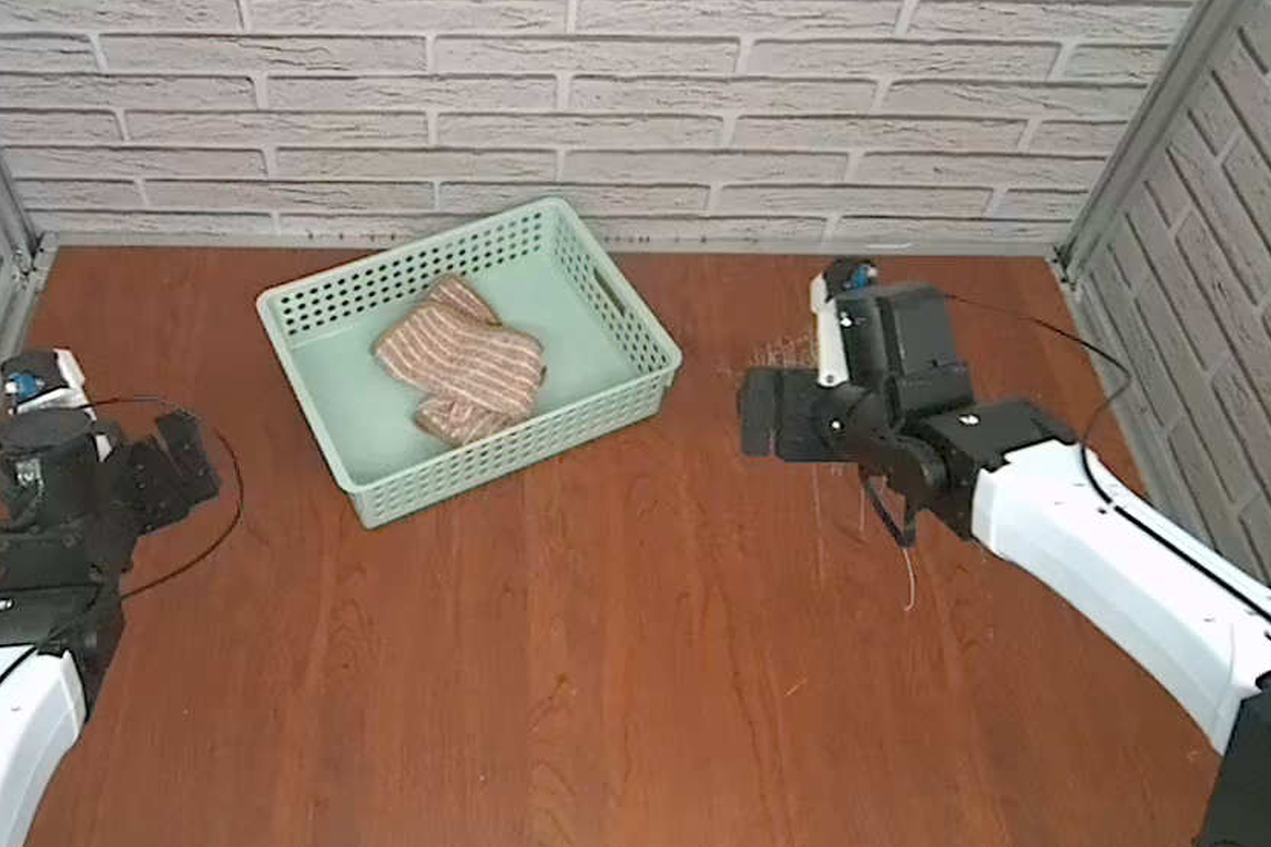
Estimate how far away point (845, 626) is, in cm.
95.7
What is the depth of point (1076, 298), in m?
1.254
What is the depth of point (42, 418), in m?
0.665
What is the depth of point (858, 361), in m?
0.707
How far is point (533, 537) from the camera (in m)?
1.002
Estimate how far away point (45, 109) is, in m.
1.132
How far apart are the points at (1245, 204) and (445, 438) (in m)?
0.758
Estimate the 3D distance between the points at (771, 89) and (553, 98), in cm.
21.9
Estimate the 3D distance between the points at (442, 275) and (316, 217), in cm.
18.5
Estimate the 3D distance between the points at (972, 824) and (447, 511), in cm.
49.2
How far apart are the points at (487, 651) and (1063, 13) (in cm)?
79.5
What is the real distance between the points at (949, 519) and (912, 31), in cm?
60.0
